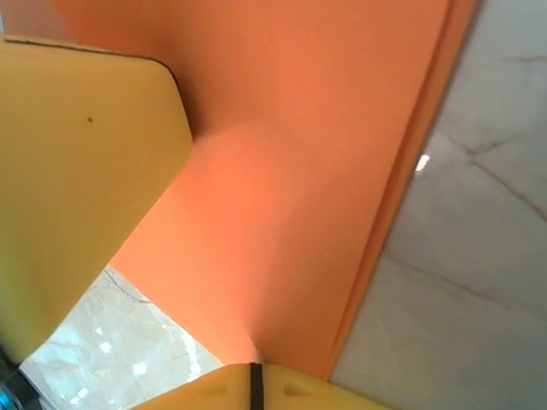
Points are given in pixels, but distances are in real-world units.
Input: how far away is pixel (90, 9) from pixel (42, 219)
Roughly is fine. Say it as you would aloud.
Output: five centimetres
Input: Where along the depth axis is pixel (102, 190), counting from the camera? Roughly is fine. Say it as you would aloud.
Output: six centimetres
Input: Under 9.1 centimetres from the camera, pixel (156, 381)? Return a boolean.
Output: false
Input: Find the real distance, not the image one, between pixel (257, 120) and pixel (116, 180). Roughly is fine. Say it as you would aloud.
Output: two centimetres
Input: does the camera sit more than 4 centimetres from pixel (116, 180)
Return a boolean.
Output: true
